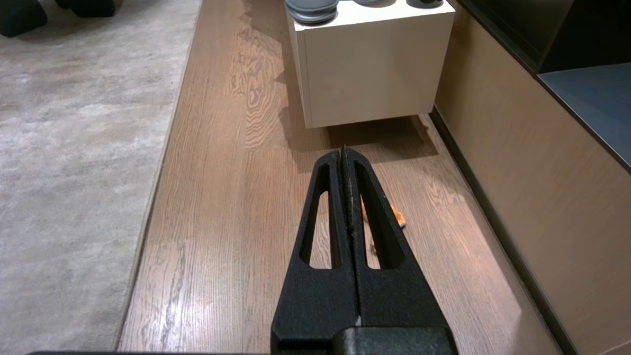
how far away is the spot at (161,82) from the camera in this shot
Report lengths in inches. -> 54.0 inches.
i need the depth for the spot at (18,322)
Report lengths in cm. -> 75.3 centimeters.
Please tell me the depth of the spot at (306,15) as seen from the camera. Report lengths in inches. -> 30.5 inches.
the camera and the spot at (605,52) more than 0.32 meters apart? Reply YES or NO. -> YES.
